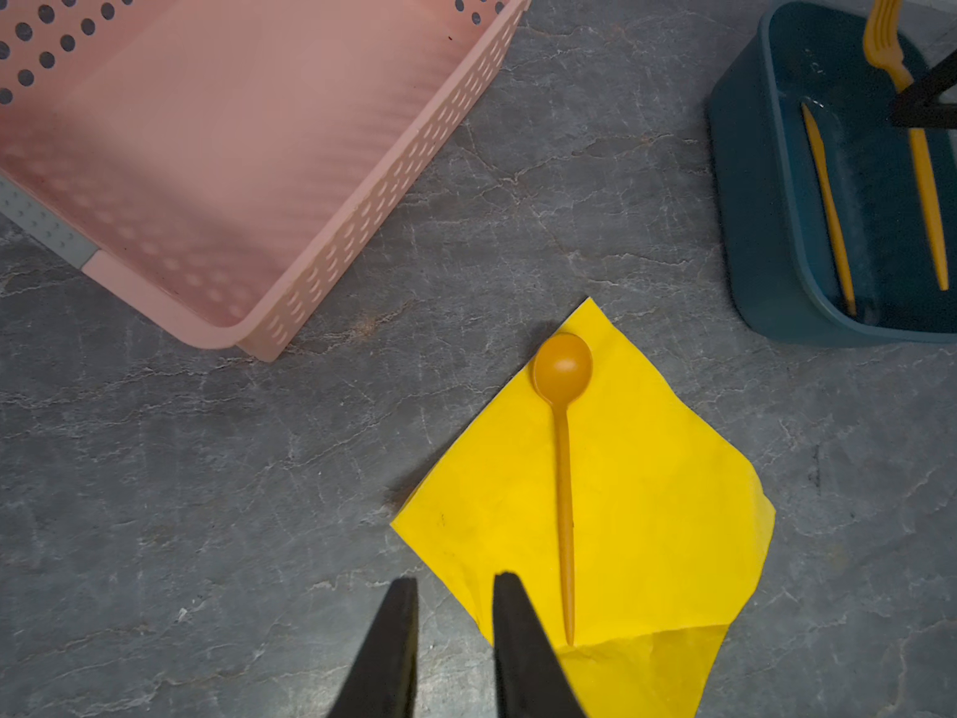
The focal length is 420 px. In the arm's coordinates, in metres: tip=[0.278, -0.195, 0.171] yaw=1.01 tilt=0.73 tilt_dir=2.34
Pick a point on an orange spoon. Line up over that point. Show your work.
Orange spoon: at (563, 476)
Going straight down, the gripper lands at: (443, 606)
Error right in the image: about 0.111 m
Error up in the image: about 0.026 m
Image right, in the arm's axes = (cos(yaw), sin(yaw)) = (cos(1.01), sin(1.01)) = (0.532, 0.847)
Image up, in the arm's axes = (-sin(yaw), cos(yaw)) = (-0.847, 0.532)
Move = error right * image right + error up * image up = 0.111 * (0.532, 0.847) + 0.026 * (-0.847, 0.532) = (0.037, 0.108) m
New position = tip + move = (0.278, -0.195) + (0.037, 0.108) = (0.315, -0.087) m
Length of the move = sqrt(0.037^2 + 0.108^2) = 0.114 m
Lined up before moving (within 0.02 m)? 0.114 >= 0.02, so no
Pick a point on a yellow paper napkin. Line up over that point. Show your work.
Yellow paper napkin: at (655, 513)
Going straight down, the gripper lands at: (443, 606)
Error right in the image: about 0.176 m
Error up in the image: about 0.003 m
Image right, in the arm's axes = (cos(yaw), sin(yaw)) = (cos(1.01), sin(1.01)) = (0.532, 0.847)
Image up, in the arm's axes = (-sin(yaw), cos(yaw)) = (-0.847, 0.532)
Move = error right * image right + error up * image up = 0.176 * (0.532, 0.847) + 0.003 * (-0.847, 0.532) = (0.091, 0.151) m
New position = tip + move = (0.278, -0.195) + (0.091, 0.151) = (0.369, -0.044) m
Length of the move = sqrt(0.091^2 + 0.151^2) = 0.176 m
Lined up before moving (within 0.02 m)? 0.176 >= 0.02, so no
